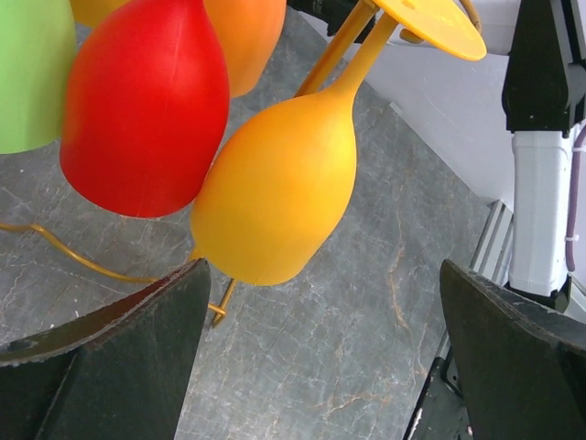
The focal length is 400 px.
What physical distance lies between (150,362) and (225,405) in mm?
314

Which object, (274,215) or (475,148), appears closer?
(274,215)

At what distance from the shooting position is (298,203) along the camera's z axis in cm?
20.0

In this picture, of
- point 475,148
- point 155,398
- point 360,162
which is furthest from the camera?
point 475,148

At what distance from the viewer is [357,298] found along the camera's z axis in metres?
0.499

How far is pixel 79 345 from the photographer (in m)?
0.078

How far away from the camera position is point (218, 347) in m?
0.401

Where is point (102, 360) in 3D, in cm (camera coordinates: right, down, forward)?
(-3.7, 2.8, 8.2)

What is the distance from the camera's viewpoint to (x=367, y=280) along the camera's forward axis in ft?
1.700

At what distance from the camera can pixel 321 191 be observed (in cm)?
19.8

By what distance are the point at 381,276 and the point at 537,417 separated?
0.464 metres

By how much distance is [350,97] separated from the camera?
0.595 ft

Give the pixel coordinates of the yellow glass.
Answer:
(280, 202)

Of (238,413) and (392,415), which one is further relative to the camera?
(392,415)

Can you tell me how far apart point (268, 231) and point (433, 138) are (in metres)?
0.592

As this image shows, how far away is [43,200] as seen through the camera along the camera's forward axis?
1.280ft

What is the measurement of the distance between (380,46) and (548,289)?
409mm

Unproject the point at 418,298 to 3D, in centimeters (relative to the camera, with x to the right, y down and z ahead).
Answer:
(17.9, 11.1, 54.4)
